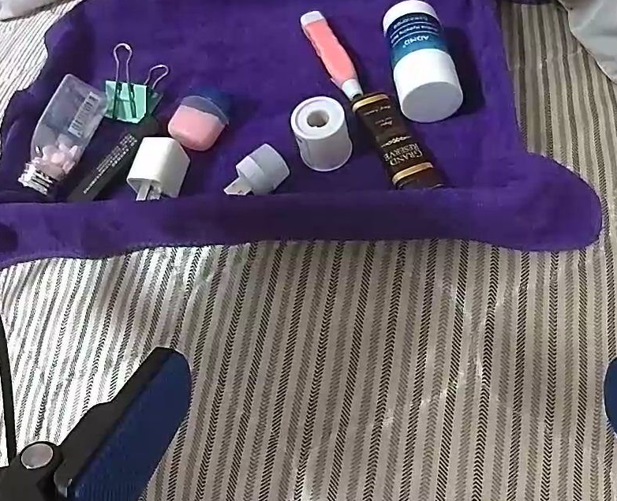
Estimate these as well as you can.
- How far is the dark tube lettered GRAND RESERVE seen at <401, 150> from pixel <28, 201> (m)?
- 0.24 m
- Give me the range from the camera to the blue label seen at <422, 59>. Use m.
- 0.25 m
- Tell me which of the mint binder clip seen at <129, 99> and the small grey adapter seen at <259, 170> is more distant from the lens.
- The mint binder clip
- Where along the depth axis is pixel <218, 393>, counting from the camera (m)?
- 0.23 m
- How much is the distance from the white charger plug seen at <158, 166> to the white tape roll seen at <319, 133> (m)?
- 0.09 m
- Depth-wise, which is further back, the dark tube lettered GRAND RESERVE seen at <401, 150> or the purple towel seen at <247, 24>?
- The purple towel
